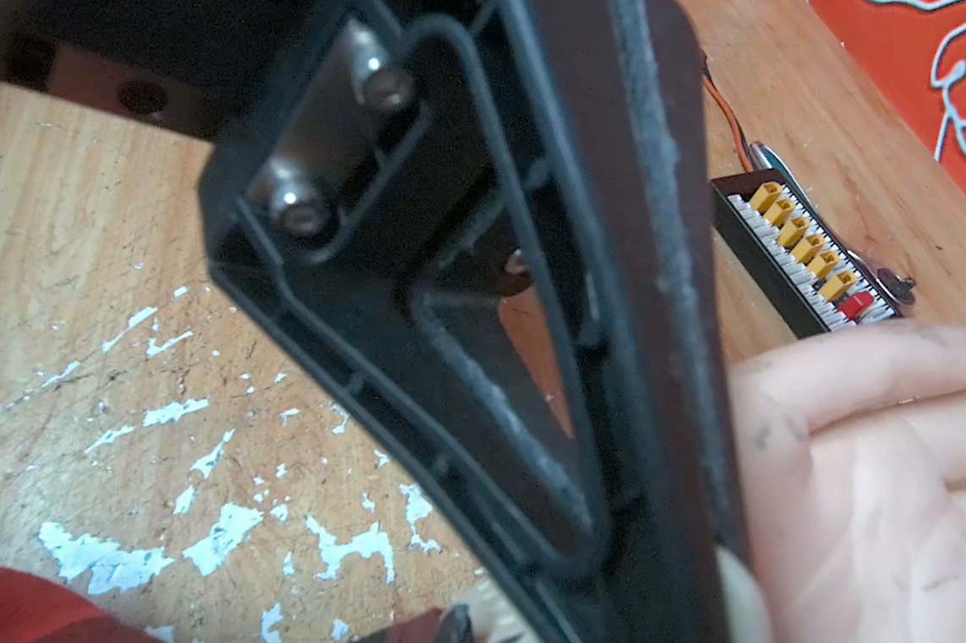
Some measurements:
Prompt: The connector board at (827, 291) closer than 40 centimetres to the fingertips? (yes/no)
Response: yes

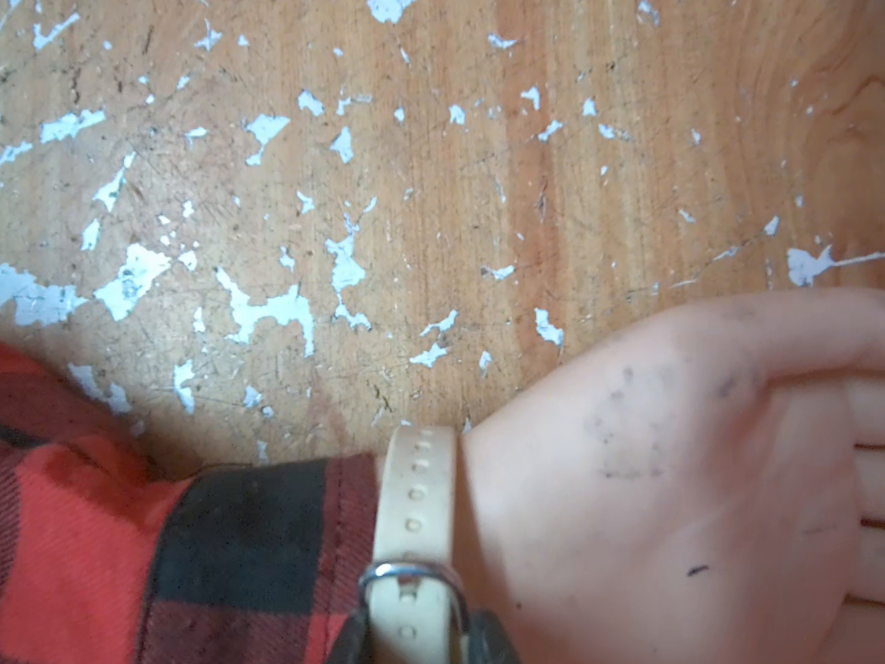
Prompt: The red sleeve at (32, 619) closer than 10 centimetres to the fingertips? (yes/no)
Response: yes

